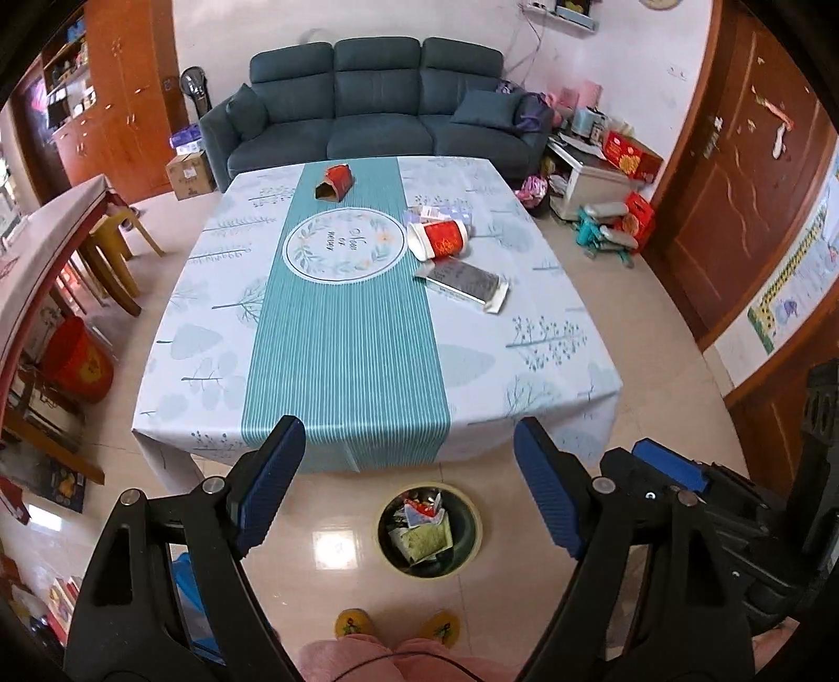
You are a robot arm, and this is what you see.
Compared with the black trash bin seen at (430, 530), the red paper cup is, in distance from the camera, closer.
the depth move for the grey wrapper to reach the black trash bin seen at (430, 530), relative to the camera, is farther
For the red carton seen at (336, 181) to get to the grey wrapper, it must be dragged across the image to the right.
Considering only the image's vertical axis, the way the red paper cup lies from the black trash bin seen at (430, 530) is up.
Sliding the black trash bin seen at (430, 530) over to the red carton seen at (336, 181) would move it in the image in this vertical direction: up.
